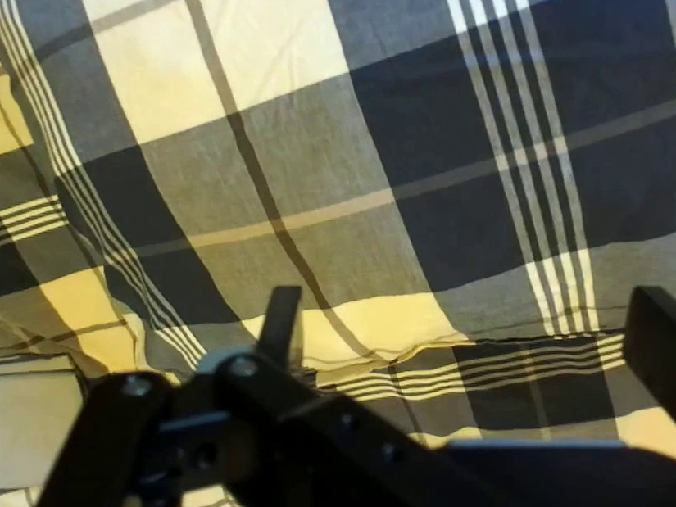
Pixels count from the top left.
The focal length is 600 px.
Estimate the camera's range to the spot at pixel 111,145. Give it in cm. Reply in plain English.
Looking through the camera, the spot at pixel 111,145 is about 40.9 cm away.
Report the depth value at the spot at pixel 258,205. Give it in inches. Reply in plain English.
The spot at pixel 258,205 sits 15.2 in from the camera.
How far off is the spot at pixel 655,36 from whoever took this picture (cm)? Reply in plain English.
The distance from the camera to the spot at pixel 655,36 is 29.1 cm.
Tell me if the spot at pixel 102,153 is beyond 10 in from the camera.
Yep.
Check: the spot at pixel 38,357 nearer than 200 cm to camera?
Yep.
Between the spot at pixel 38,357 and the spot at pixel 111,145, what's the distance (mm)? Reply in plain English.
From the spot at pixel 38,357 to the spot at pixel 111,145 it is 529 mm.
